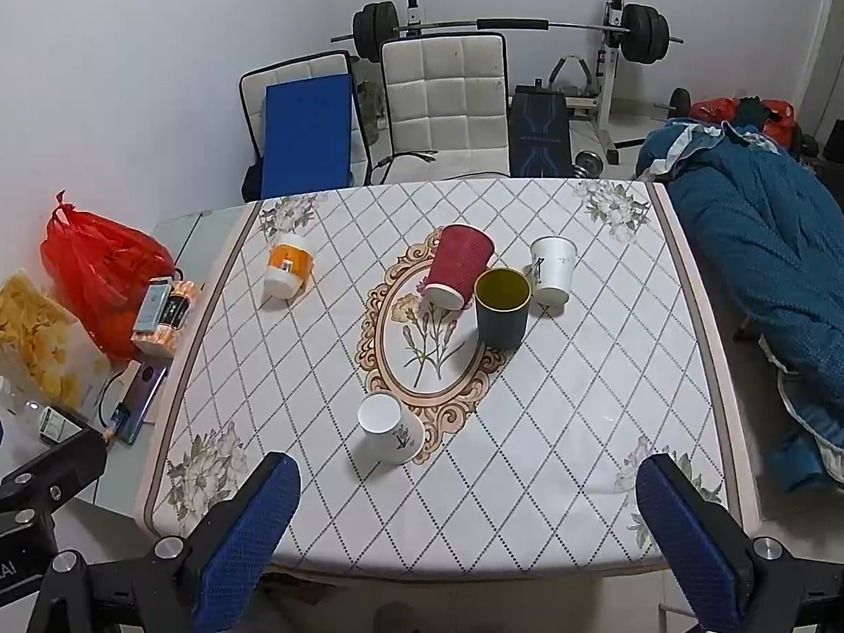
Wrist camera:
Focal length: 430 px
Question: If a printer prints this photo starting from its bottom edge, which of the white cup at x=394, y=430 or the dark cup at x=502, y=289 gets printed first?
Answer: the white cup

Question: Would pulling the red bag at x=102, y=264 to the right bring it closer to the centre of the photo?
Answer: yes

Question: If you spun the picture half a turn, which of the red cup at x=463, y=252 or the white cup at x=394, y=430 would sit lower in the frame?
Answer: the red cup

